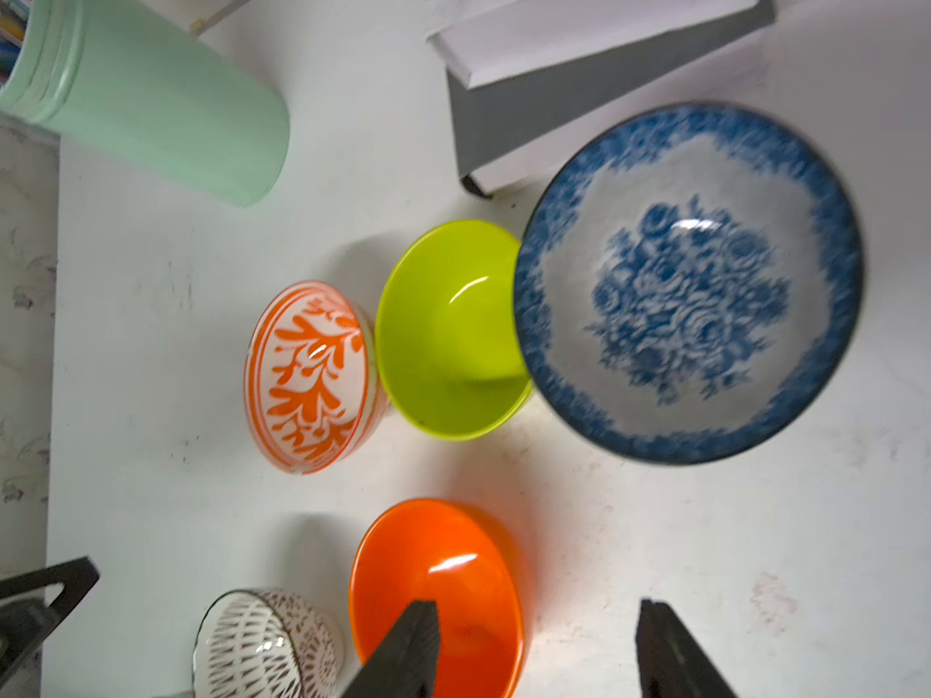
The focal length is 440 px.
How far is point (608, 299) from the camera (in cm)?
20.6
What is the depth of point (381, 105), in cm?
34.1
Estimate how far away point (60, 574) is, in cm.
25.2
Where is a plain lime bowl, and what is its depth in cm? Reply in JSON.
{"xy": [449, 353], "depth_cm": 28.3}
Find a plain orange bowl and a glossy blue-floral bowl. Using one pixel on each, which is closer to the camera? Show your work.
Plain orange bowl: at (435, 552), depth ≈ 26.9 cm
Glossy blue-floral bowl: at (689, 279), depth ≈ 19.5 cm
Depths: 19.5 < 26.9
Answer: glossy blue-floral bowl
